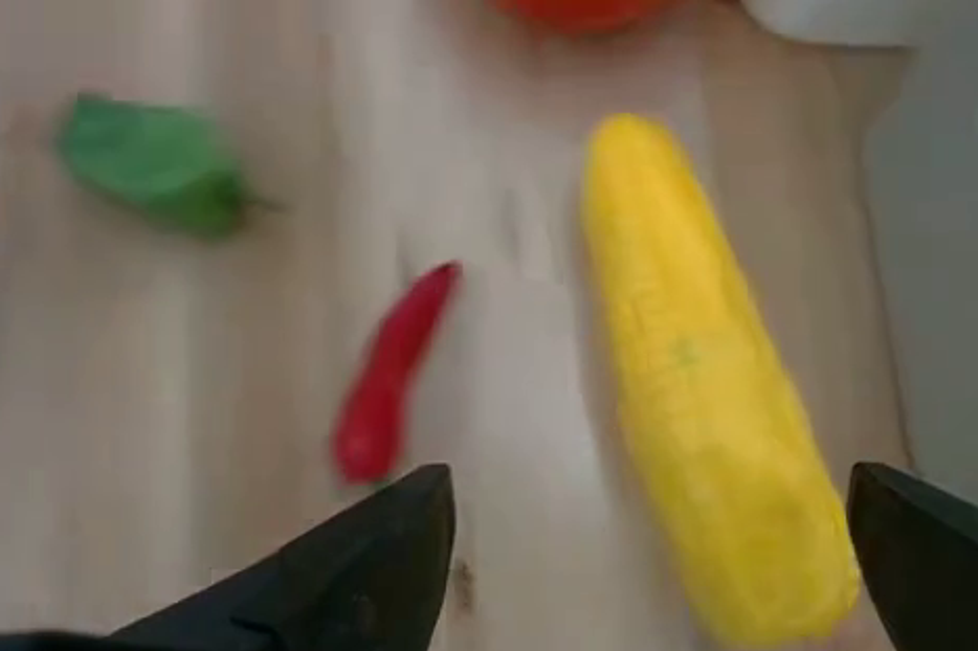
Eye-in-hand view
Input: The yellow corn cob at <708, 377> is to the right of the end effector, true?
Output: yes
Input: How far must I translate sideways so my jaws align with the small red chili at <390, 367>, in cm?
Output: left 5.5 cm
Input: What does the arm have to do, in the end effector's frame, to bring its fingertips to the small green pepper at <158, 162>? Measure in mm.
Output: left 100 mm; up 49 mm; forward 50 mm
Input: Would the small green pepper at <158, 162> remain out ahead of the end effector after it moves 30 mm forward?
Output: yes
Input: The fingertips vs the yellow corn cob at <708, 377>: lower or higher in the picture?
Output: lower
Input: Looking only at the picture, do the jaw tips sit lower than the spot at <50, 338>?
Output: yes
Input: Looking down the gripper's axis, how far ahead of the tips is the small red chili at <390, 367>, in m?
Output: approximately 0.047 m
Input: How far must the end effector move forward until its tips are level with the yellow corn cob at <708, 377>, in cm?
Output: approximately 3.2 cm
